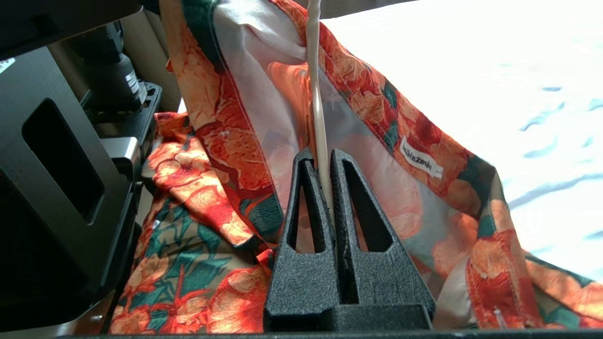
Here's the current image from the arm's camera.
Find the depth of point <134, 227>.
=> 45.3 centimetres
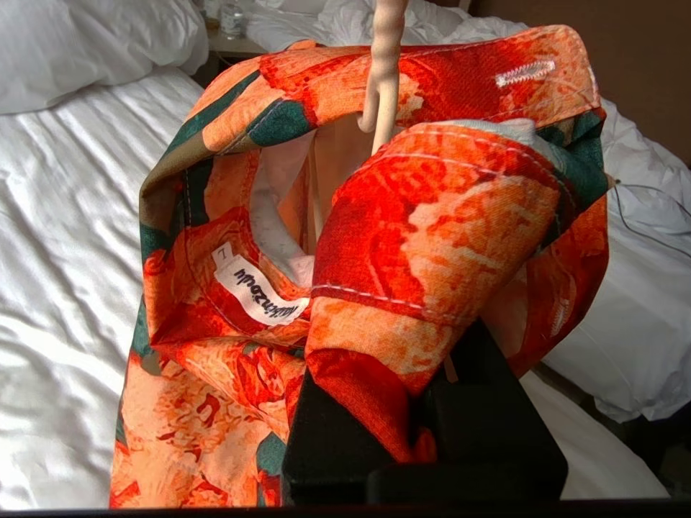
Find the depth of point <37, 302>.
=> 47.9 centimetres
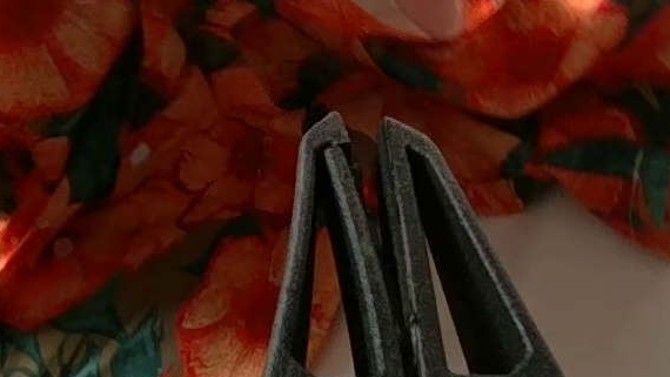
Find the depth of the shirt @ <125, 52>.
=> 36.9 centimetres
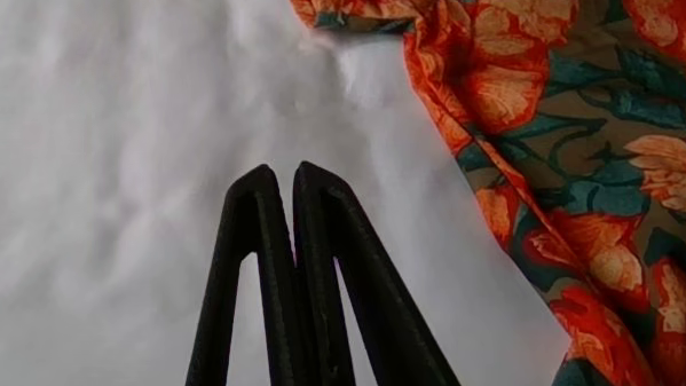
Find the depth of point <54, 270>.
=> 31.1 centimetres
